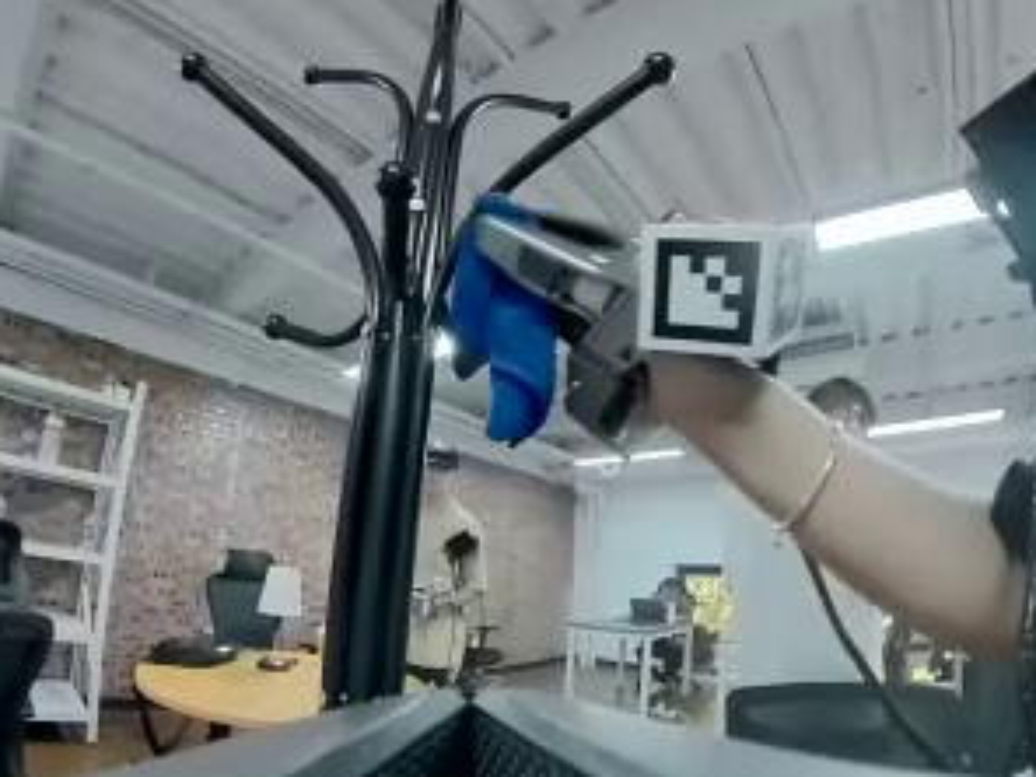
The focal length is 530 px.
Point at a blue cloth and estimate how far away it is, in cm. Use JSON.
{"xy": [498, 327], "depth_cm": 34.1}
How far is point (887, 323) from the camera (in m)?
3.05
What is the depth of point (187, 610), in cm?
323.9
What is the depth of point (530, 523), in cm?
526.0
